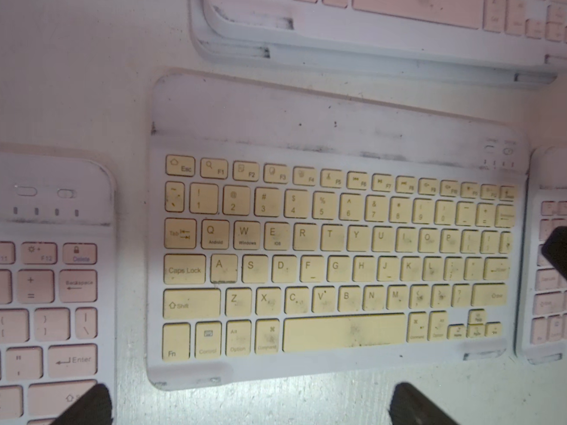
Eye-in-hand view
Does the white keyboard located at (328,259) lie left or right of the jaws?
right

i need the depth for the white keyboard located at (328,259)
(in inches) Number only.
6.7

